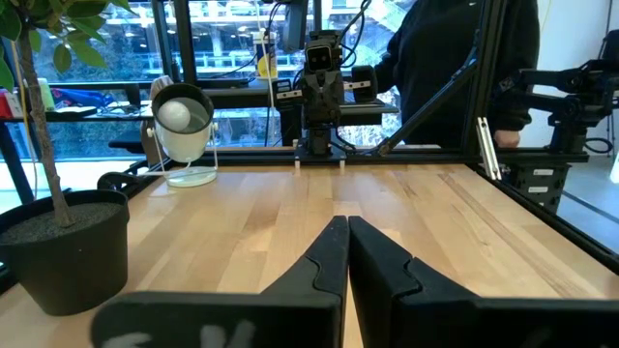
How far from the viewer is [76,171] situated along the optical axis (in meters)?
3.242

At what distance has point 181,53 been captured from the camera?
3.485ft

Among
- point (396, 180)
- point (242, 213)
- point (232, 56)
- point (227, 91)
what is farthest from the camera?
point (232, 56)

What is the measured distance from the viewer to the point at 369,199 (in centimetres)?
57.7

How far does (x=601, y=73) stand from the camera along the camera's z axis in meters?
0.647

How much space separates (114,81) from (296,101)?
2665 millimetres

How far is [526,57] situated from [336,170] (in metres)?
0.551

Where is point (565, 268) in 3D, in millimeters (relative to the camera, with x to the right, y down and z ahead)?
(310, 111, 380)

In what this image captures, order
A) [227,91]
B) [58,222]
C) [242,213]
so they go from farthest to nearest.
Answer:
[227,91], [242,213], [58,222]

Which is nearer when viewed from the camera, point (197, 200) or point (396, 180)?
point (197, 200)

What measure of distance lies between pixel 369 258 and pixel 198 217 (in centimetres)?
48.5

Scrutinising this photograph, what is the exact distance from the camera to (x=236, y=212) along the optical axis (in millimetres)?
538

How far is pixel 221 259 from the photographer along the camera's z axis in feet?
1.338

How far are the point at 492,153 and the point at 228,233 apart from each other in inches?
22.78

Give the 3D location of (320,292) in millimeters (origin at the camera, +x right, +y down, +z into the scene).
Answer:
(2, 22, 59)

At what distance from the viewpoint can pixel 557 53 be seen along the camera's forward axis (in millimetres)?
2535

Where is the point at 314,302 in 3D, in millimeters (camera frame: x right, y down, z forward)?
(0, 14, 35)

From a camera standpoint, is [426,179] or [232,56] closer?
[426,179]

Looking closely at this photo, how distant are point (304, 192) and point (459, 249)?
29.5 cm

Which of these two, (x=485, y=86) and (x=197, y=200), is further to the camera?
(x=485, y=86)

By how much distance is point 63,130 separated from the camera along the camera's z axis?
3215mm

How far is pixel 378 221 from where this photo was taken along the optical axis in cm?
49.7

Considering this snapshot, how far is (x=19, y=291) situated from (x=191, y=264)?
0.606 feet
